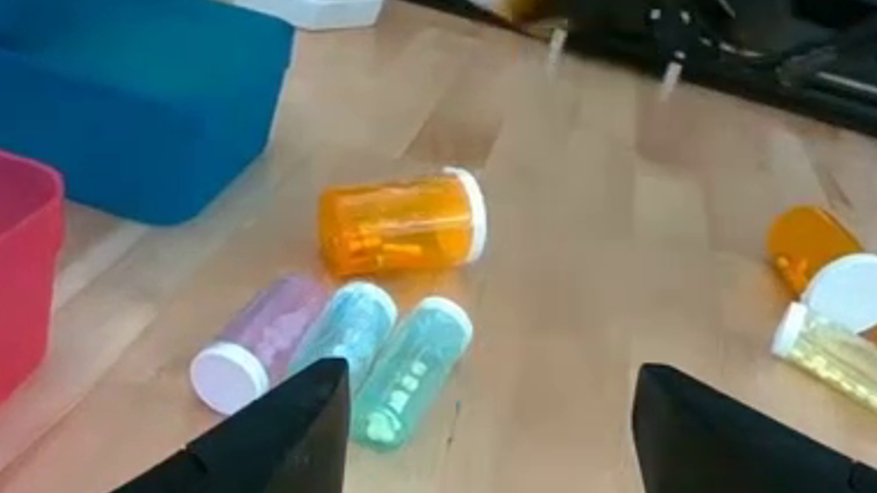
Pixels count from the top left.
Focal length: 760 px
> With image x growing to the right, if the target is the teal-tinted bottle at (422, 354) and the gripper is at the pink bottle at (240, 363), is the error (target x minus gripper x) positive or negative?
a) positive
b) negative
a
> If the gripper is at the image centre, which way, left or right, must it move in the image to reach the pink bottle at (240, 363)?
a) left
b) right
a
